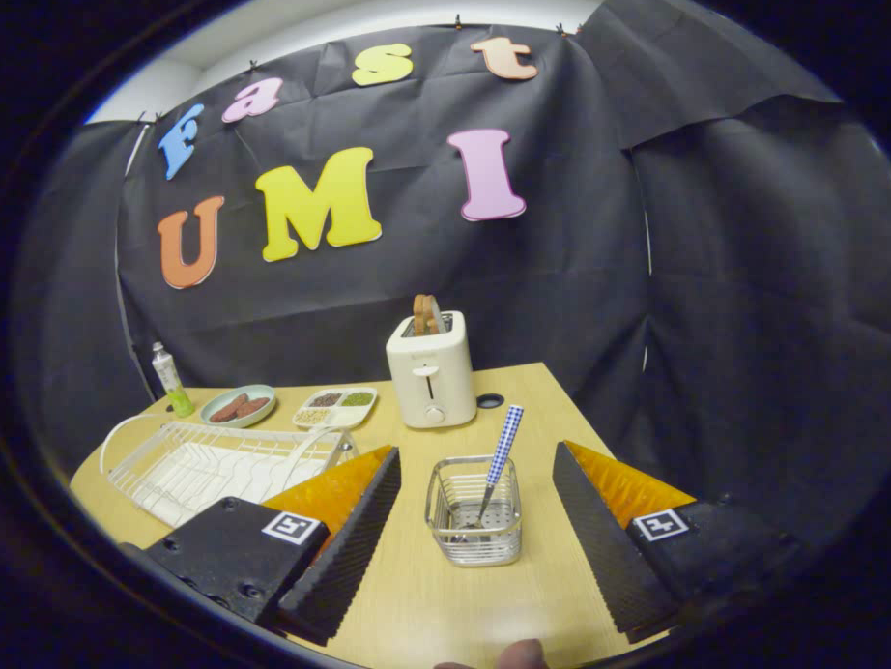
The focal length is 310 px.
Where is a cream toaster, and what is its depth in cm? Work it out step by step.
Pixel: (428, 358)
Edge pixels: (391, 376), (471, 365)
Size in pixels = sqrt((471 - 391)^2 + (376 - 365)^2) = 81 px
Real size: about 12.3 cm
Distance = focal length * real size / size in pixels = 310 * 12.3 / 81 = 47.1 cm
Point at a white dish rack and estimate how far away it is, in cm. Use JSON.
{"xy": [265, 464], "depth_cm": 34.3}
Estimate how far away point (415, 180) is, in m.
0.71
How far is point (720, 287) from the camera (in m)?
0.50
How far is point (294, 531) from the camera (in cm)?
5.7
